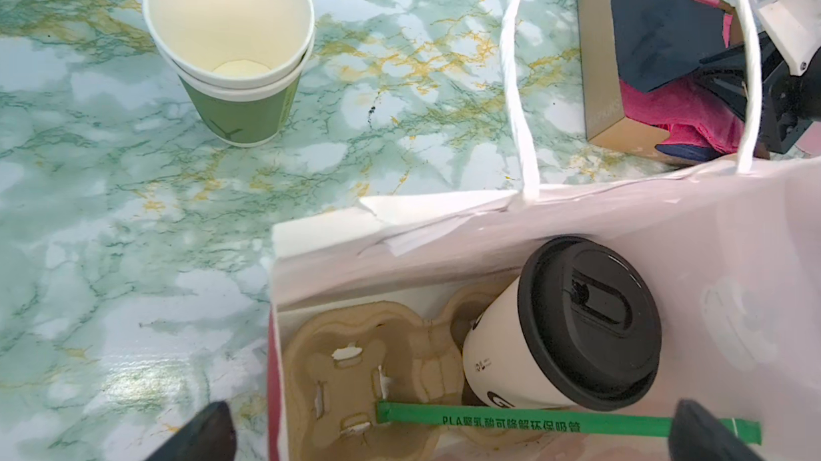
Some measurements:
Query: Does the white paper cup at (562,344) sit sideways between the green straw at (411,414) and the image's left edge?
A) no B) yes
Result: A) no
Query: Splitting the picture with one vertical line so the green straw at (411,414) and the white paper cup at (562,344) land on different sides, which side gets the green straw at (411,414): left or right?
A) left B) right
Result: A) left
